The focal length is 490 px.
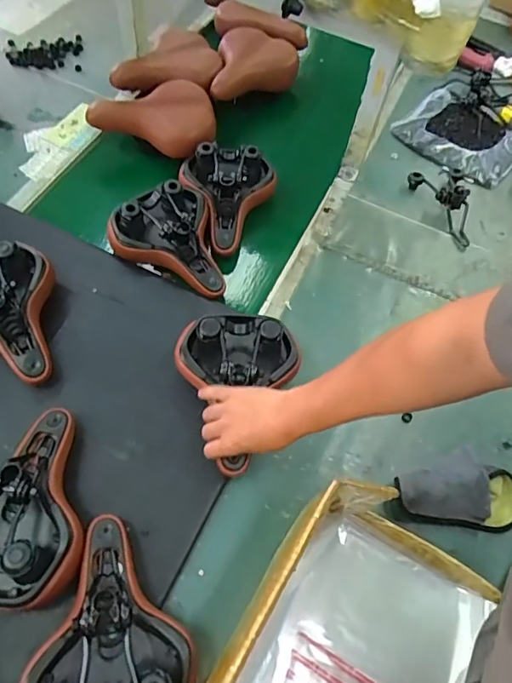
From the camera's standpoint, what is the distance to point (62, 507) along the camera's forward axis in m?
0.643

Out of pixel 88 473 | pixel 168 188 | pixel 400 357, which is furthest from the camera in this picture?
pixel 168 188

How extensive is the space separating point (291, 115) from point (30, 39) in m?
0.700

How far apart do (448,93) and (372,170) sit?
32.4 cm

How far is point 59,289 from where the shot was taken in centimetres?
87.6

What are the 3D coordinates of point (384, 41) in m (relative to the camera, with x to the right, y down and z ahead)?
(0.220, -0.516, 0.850)

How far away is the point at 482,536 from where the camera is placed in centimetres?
72.6

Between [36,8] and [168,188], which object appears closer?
[168,188]

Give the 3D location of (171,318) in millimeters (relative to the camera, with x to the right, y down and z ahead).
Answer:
(-146, -39, 854)

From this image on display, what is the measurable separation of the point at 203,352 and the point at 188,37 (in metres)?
0.795

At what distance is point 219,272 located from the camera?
89.0 cm

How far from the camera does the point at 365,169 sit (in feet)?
3.505

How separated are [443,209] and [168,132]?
0.584 metres

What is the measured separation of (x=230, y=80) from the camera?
106.8cm

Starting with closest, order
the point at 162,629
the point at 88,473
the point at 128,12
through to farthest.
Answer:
the point at 162,629, the point at 88,473, the point at 128,12

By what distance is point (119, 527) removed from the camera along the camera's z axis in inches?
25.83

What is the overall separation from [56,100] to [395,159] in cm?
78.9

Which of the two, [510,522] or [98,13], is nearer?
[510,522]

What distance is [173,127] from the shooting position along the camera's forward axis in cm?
100.7

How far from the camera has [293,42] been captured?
3.899 ft

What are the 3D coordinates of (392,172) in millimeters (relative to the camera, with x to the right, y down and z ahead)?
(298, -368, 1077)

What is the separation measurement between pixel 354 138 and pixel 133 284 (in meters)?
0.547

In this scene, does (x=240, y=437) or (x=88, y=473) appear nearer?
(x=240, y=437)
